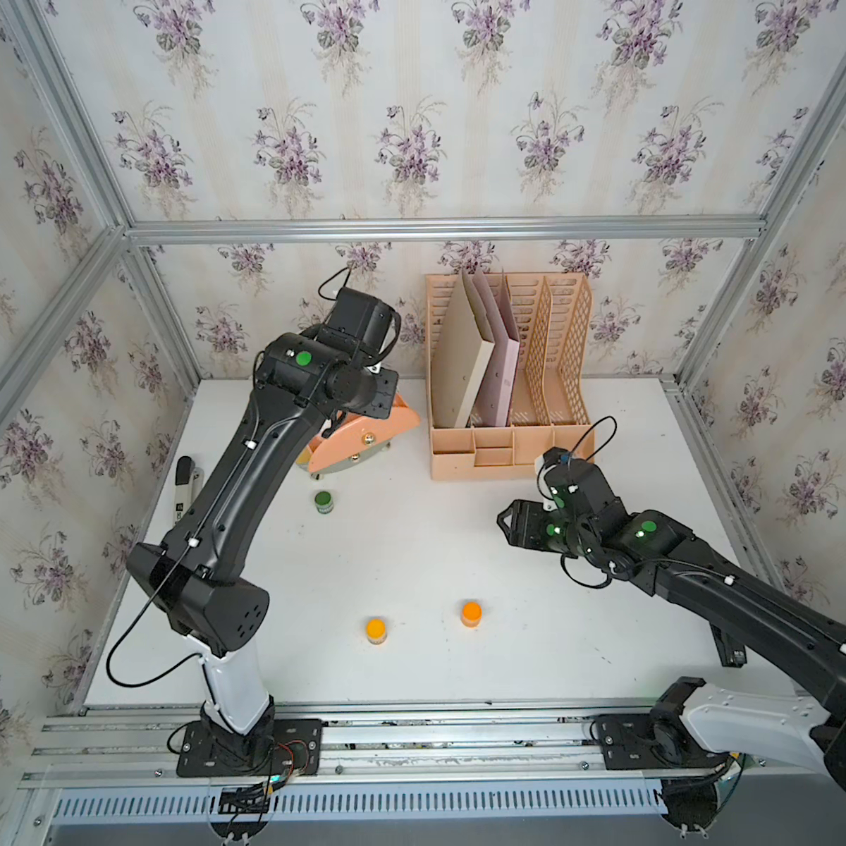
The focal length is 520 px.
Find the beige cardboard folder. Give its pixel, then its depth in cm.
(454, 380), 105.0 cm
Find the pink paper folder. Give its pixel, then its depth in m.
(493, 407), 1.020 m
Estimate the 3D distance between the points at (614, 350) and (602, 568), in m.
0.775
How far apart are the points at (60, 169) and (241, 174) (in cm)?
27.3
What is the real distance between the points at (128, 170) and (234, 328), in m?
0.361
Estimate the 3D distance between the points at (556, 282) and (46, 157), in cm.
91.7
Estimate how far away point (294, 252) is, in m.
1.038
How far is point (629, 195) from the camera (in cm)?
95.6
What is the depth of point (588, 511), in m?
0.601
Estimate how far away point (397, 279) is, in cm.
107.7
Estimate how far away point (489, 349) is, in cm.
87.3
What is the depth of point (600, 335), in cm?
119.4
